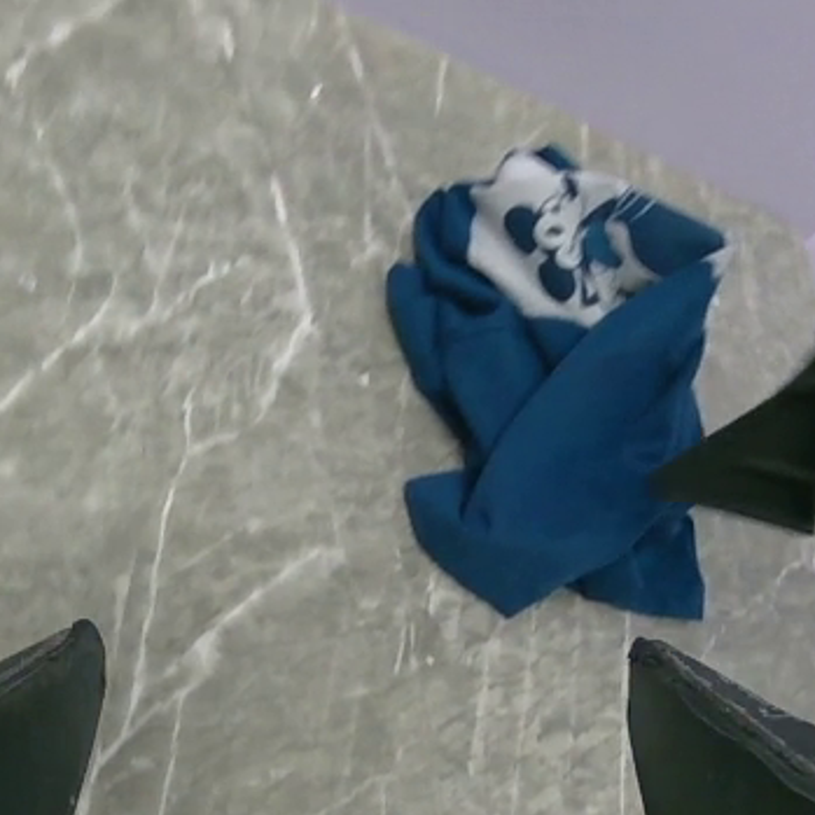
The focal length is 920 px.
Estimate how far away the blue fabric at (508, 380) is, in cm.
53.6
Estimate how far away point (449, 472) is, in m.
0.50
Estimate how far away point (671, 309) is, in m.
0.52
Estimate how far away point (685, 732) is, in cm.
11.8
